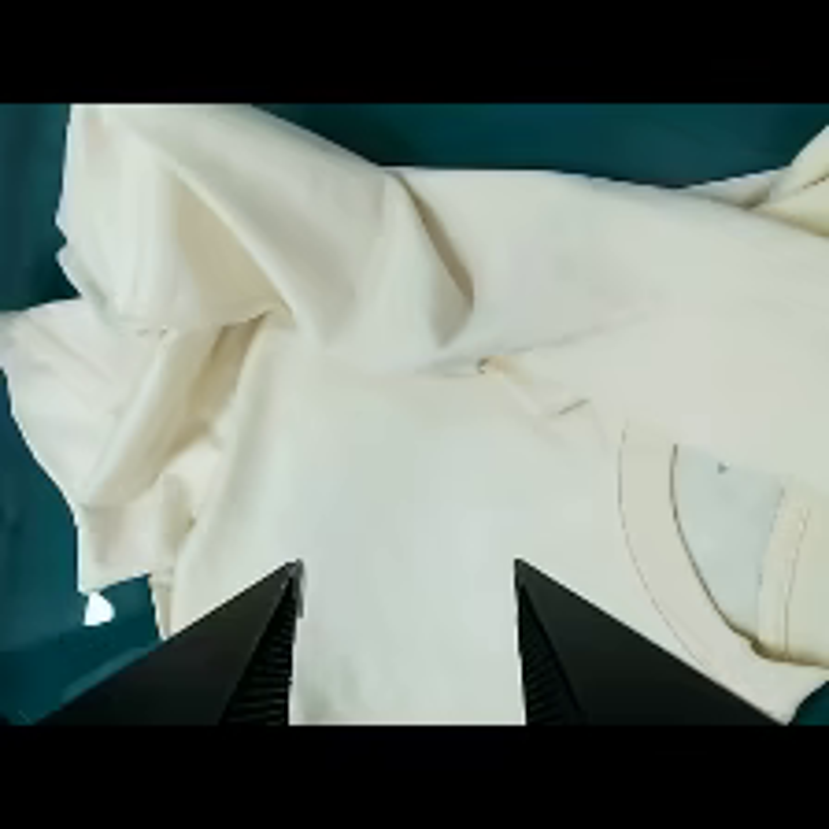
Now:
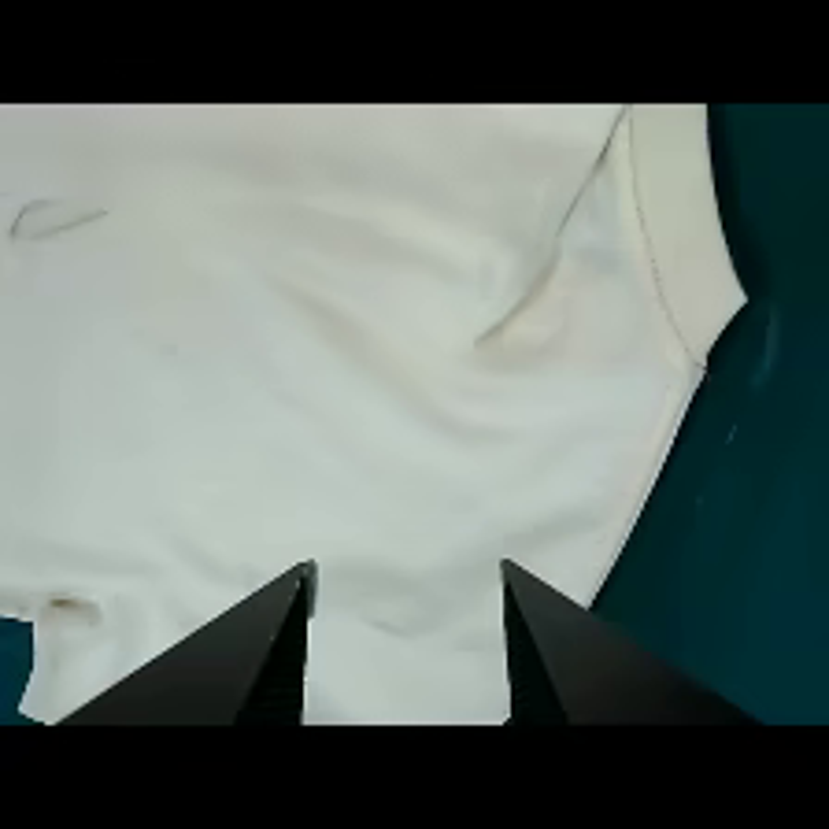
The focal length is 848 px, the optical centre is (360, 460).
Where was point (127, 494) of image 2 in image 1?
[465, 670]
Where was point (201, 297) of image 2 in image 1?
[592, 530]
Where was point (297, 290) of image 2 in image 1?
[691, 554]
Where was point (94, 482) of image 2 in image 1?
[438, 650]
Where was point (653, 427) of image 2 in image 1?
out of view
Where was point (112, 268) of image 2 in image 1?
[515, 479]
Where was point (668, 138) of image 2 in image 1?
out of view
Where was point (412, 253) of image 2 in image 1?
[826, 560]
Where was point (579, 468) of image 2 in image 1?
out of view
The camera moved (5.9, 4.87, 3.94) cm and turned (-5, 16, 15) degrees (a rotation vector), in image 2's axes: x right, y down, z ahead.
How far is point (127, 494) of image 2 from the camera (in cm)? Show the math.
Same point in image 1: (465, 670)
Lens distortion: small
Without the rotation = (465, 670) rotated by (5, -16, -15) degrees = (270, 590)
Disparity in x = 270 - 127 = 143 px
Pixels from centre = 270 - 360 = -90 px
Depth = (focal length × move right - pixels from centre × move ahead) / disparity = (848 × 5.9 - (-90) × 3.94) / 143 = (5003.2 - (-354.6)) / 143 = 5357.8 / 143 = 37.5 cm
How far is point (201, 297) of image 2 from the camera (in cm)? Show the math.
Same point in image 1: (592, 530)
Lens distortion: small
Without the rotation = (592, 530) rotated by (5, -16, -15) degrees = (352, 425)
Disparity in x = 352 - 201 = 151 px
Pixels from centre = 352 - 360 = -8 px
Depth = (focal length × move right - pixels from centre × move ahead) / disparity = (848 × 5.9 - (-8) × 3.94) / 151 = (5003.2 - (-31.52)) / 151 = 5034.72 / 151 = 33.3 cm
